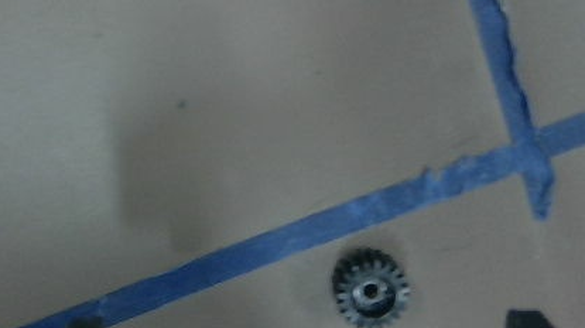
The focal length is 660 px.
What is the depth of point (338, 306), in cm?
20.2
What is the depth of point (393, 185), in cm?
19.8
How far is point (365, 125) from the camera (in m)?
0.20
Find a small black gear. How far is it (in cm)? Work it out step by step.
Pixel: (369, 282)
Edges: (351, 252), (387, 324)
Span in pixels = √((387 − 351)² + (324 − 252)²) = 80 px
Actual span ≈ 2.5 cm
Depth = focal length × actual span ÷ span in pixels = 660 × 2.5 ÷ 80 = 20.6 cm
